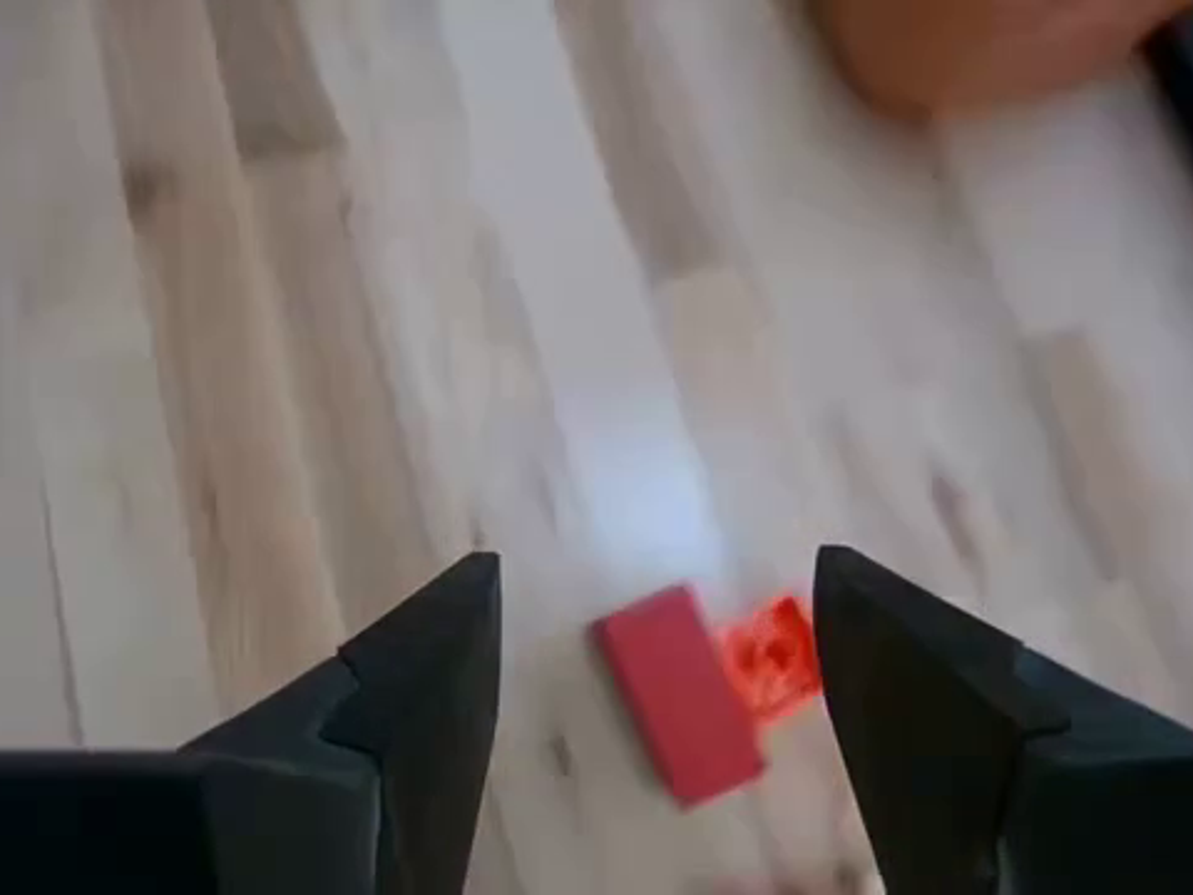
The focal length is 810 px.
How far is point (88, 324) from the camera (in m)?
0.28
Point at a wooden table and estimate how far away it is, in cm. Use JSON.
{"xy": [132, 374], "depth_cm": 28.2}
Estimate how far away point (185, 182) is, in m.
0.30
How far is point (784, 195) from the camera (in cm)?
30.7
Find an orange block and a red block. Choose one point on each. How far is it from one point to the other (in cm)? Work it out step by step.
Orange block: at (776, 652), depth ≈ 25.0 cm
Red block: at (679, 697), depth ≈ 23.7 cm
Difference in the image plane ≈ 3.3 cm
Depth difference = 25.0 − 23.7 = 1.3 cm
Straight-line distance = √(difference in the image plane² + depth difference²) = √(3.3² + 1.3²) = 3.5 cm
